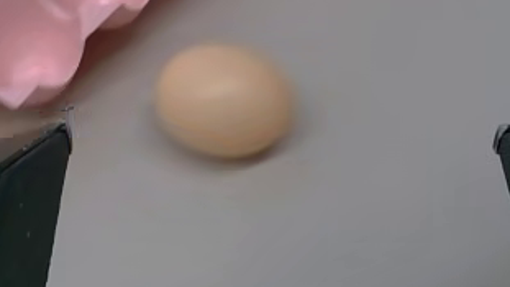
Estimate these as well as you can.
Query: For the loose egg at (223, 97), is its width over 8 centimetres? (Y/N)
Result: N.
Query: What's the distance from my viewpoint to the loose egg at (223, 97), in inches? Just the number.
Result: 8.2
